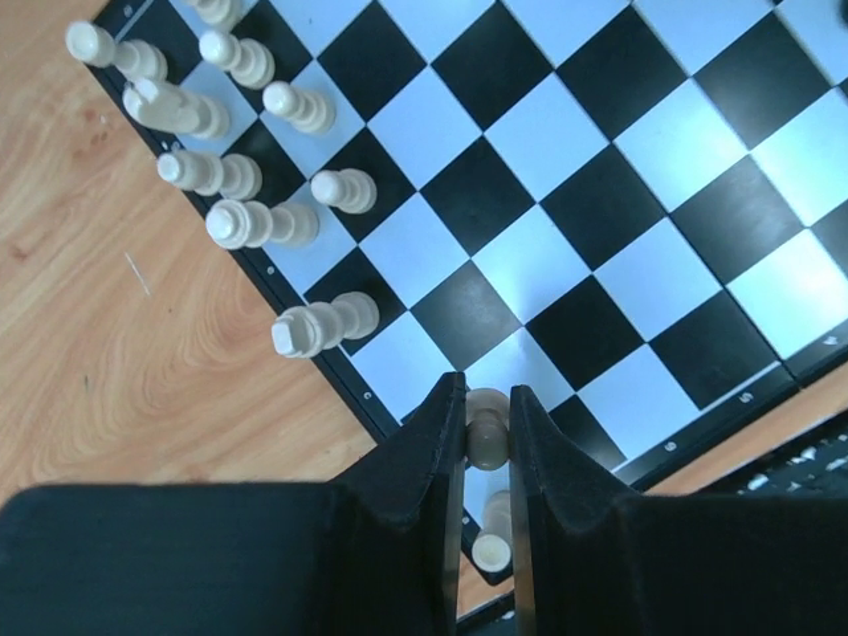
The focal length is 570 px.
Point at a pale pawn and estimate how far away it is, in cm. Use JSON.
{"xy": [304, 106], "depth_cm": 19.6}
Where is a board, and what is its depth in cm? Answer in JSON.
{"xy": [669, 217], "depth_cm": 19.6}
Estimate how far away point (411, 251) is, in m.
0.216
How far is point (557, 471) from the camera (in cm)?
8.7
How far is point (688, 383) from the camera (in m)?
0.204
